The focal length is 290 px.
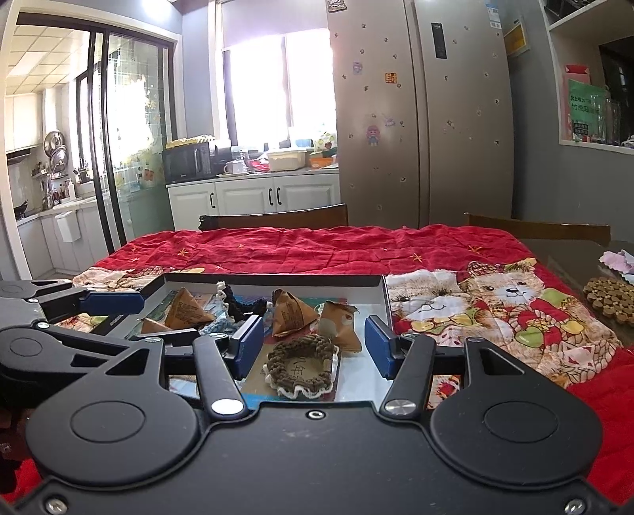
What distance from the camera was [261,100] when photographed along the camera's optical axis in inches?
85.36

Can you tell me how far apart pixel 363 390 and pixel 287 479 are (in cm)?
20.9

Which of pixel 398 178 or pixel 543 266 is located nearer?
pixel 543 266

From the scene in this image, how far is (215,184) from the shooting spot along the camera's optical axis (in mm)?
1958

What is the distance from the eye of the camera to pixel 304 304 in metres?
0.316

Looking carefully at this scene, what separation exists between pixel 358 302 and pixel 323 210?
500mm

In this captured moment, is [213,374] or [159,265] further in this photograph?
[159,265]

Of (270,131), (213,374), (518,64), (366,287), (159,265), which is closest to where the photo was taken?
(213,374)

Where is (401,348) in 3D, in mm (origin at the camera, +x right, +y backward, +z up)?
(30, -95, -34)

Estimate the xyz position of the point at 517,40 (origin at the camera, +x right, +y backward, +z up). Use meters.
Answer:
(1.022, -0.936, 1.058)

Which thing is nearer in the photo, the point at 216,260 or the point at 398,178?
the point at 216,260

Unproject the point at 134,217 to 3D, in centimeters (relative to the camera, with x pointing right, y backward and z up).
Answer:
(-135.0, -190.4, 23.4)

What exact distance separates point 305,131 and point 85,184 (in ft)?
8.943

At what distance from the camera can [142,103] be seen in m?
1.831

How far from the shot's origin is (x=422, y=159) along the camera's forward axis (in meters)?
1.302

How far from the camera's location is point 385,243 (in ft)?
1.828

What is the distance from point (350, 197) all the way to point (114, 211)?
61.06 inches

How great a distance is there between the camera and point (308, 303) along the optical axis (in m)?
0.363

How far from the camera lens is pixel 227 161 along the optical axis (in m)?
2.120

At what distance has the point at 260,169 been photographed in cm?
200.5

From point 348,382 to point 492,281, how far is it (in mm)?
272

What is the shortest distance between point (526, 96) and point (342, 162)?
102.7cm

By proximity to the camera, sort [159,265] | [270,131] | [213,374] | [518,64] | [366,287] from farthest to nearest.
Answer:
[270,131] → [518,64] → [159,265] → [366,287] → [213,374]
